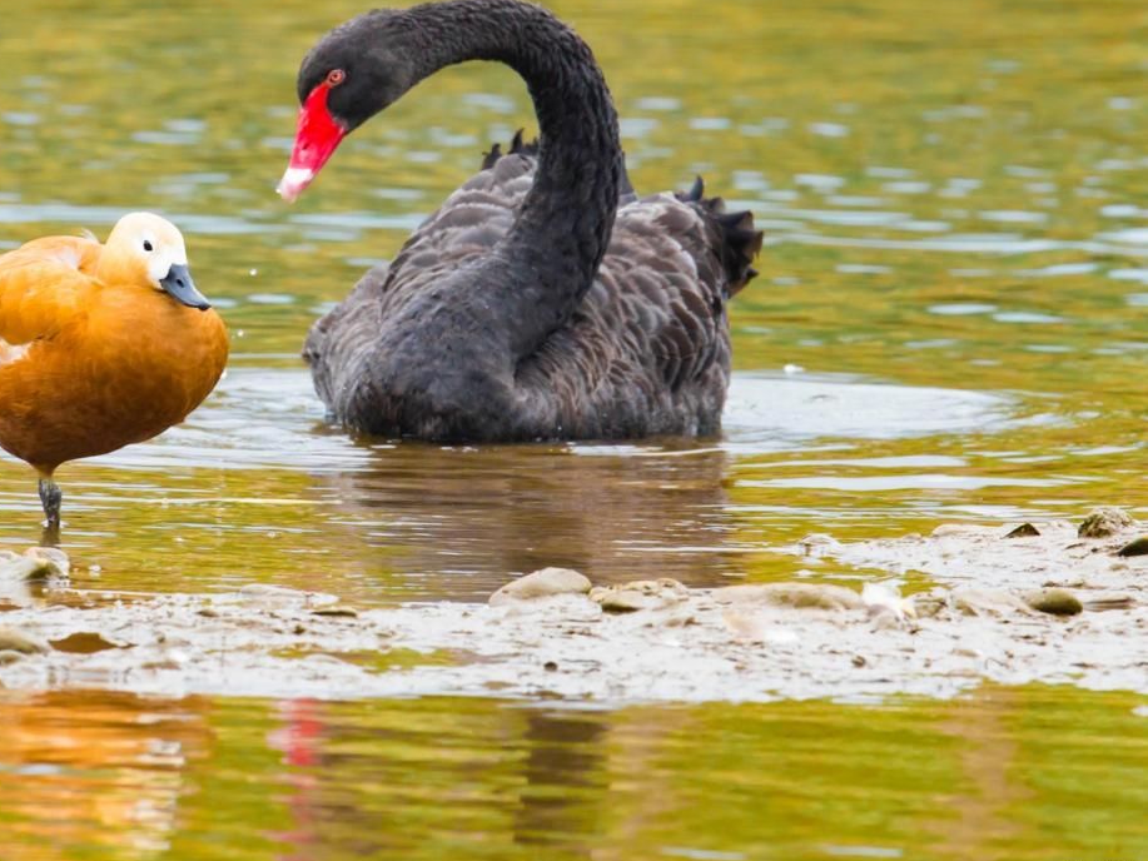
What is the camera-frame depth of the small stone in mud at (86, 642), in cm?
1406.2
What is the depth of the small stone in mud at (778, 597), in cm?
1480.5
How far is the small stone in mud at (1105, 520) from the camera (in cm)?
1678.1
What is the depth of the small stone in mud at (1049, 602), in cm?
1483.6
